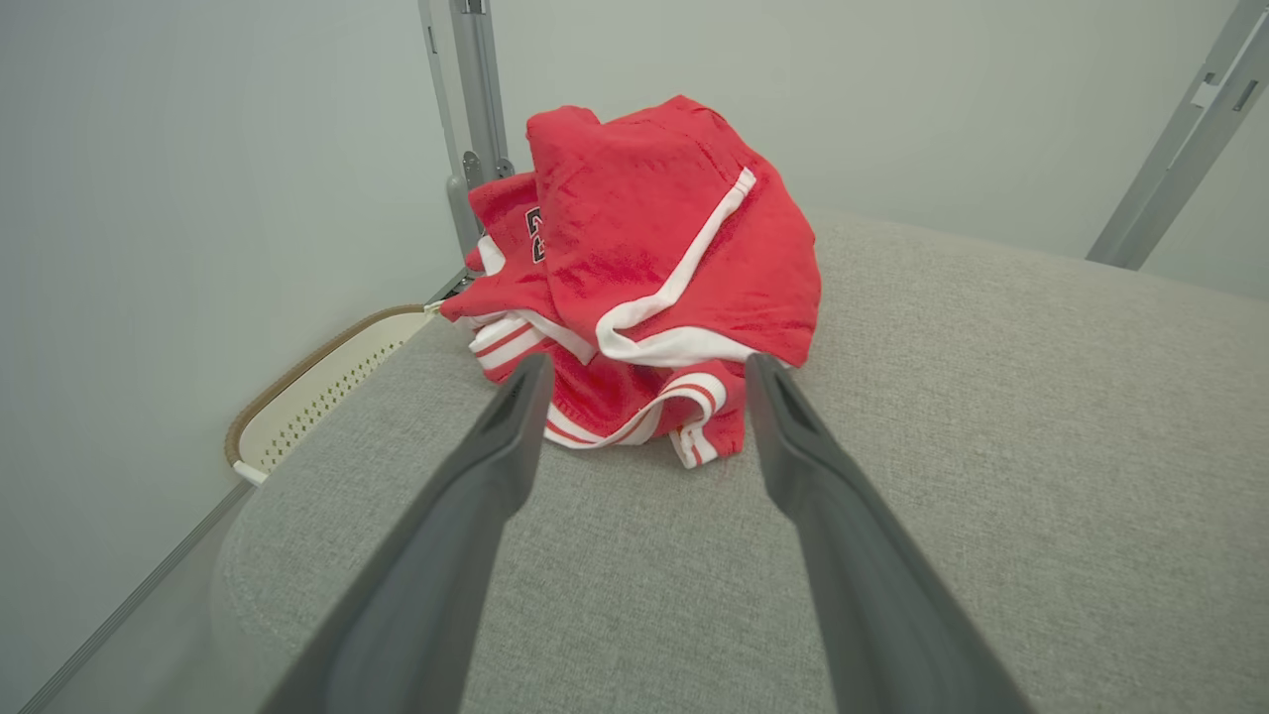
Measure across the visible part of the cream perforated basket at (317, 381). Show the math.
True span ≈ 28.3 cm
Edges: (232, 465), (395, 307)
Span in the image = √((395 - 232)² + (465 - 307)²) = 227 px
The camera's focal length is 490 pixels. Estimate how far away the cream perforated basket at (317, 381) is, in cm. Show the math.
Depth = focal length × true span / span in the image = 490 × 28.3 / 227 = 61.1 cm
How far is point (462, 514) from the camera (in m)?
0.07
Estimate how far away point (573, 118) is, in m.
0.27
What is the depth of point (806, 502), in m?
0.07
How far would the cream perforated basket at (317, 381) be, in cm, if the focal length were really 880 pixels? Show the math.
Depth = focal length × true span / span in the image = 880 × 28.3 / 227 = 109.7 cm
